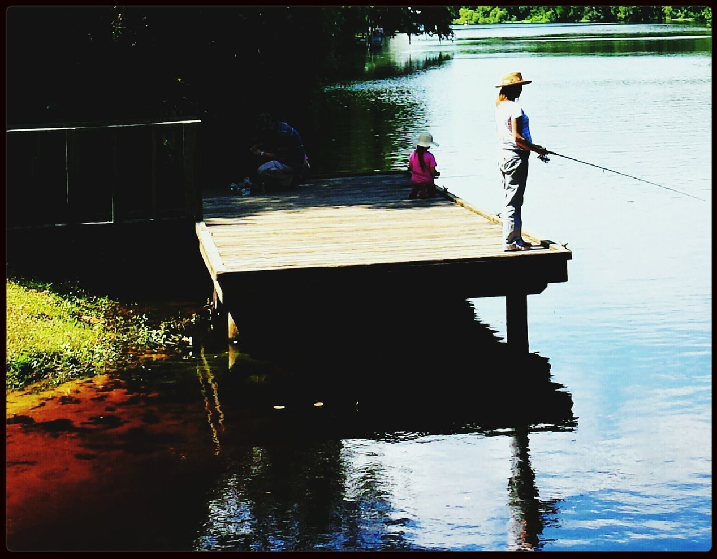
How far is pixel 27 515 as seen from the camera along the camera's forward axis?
7280 mm

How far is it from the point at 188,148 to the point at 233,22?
16.9ft

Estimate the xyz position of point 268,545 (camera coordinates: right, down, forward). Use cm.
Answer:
(-54, 161, 685)

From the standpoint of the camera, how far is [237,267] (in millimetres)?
9915

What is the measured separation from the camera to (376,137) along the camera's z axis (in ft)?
98.3

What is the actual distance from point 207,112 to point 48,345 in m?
9.04

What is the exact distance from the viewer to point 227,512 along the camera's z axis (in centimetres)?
732

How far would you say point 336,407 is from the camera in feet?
31.1

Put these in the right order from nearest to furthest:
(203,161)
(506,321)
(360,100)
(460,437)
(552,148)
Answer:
(460,437), (506,321), (203,161), (552,148), (360,100)

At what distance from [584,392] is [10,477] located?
495 centimetres

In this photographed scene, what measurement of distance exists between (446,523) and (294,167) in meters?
8.20

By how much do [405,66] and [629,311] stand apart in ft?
173

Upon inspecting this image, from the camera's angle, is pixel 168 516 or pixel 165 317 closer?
pixel 168 516

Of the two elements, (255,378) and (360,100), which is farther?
(360,100)

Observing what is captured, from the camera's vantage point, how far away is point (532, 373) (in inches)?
415

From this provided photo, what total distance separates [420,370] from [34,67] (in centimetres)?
785

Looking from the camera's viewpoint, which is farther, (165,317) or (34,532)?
(165,317)

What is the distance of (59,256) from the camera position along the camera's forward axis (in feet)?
41.6

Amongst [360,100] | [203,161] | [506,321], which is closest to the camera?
[506,321]

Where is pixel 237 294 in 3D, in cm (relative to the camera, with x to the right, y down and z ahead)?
(-105, 13, 978)

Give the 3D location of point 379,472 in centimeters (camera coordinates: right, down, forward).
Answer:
(15, 138, 809)

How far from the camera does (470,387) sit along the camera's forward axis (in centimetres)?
1003

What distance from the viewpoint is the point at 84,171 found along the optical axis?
50.5ft
